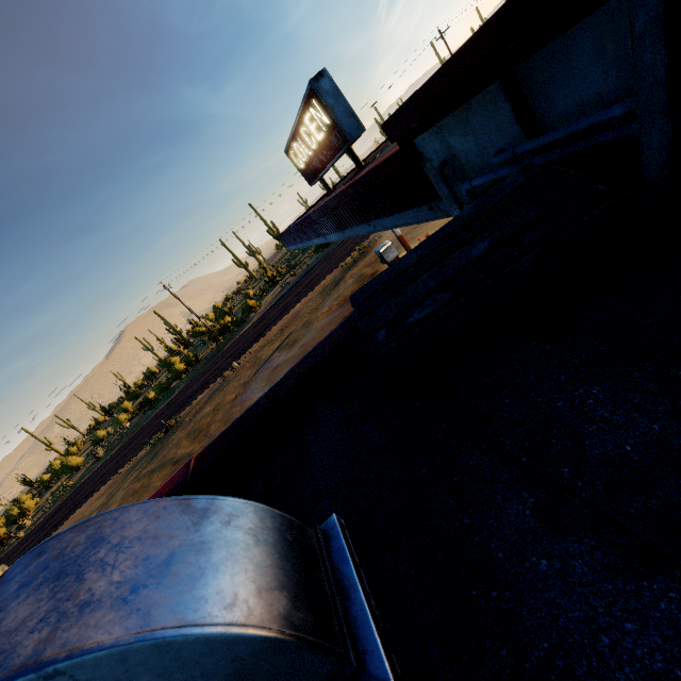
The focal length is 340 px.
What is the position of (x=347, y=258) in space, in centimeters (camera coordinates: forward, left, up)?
(2519, -51, 610)

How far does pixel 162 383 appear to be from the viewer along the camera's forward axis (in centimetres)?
3641

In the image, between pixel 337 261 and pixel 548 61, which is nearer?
pixel 548 61

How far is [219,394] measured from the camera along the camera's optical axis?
21.4 m

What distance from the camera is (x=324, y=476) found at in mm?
1488

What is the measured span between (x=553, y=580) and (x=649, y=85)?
1526 mm

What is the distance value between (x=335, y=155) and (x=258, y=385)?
1183 centimetres

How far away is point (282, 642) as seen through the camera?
0.69 metres

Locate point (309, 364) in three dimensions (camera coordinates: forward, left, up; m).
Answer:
(2.17, 0.20, -0.15)

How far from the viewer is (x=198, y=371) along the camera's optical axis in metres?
33.8

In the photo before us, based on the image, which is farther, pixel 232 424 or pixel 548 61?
pixel 232 424

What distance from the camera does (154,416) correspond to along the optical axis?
3152cm

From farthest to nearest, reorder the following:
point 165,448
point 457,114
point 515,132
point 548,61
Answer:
1. point 165,448
2. point 457,114
3. point 515,132
4. point 548,61

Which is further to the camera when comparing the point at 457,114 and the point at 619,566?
the point at 457,114

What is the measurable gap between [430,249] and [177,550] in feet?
5.61

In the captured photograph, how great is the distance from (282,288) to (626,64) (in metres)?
35.2

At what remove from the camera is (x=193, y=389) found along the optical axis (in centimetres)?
2803

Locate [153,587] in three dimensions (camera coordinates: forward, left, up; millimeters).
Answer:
(706, 387, -513)

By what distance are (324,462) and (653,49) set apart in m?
1.89

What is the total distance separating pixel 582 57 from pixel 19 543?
46693 millimetres

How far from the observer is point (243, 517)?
3.15ft

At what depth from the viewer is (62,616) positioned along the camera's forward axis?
65 cm

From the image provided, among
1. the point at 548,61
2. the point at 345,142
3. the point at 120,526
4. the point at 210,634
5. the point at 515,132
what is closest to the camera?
the point at 210,634
